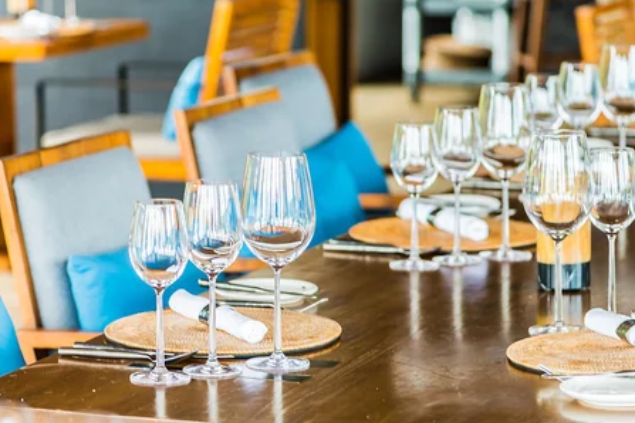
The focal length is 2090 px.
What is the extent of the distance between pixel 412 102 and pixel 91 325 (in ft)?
31.4

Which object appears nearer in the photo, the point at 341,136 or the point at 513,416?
the point at 513,416

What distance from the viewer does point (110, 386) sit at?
2.41 metres

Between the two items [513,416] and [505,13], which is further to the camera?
[505,13]

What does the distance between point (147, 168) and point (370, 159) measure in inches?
73.0

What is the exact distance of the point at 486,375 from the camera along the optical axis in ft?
7.95

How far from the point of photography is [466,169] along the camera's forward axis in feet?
10.9

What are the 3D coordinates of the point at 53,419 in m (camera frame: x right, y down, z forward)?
(-0.29, 0.23, 2.28)

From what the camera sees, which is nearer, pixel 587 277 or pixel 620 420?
pixel 620 420

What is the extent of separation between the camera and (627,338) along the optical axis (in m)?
2.50

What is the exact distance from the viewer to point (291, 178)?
2.53 meters

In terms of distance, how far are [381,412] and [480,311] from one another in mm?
630

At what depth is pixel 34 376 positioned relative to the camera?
2.48 meters

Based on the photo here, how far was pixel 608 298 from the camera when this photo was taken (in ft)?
9.37

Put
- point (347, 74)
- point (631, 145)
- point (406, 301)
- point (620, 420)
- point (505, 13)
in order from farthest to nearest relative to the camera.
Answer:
point (505, 13)
point (347, 74)
point (631, 145)
point (406, 301)
point (620, 420)

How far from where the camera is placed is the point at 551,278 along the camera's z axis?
2998 millimetres

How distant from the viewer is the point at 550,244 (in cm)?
299

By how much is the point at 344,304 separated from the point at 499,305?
216mm

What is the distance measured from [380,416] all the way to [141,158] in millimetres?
4690

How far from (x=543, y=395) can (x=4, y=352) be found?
3.33ft

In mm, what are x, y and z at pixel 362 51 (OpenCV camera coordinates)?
(300, -1056, 13843)

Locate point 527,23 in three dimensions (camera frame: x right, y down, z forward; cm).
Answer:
(121, -108, 1208)

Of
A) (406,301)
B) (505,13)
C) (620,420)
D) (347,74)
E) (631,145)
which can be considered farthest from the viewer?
(505,13)
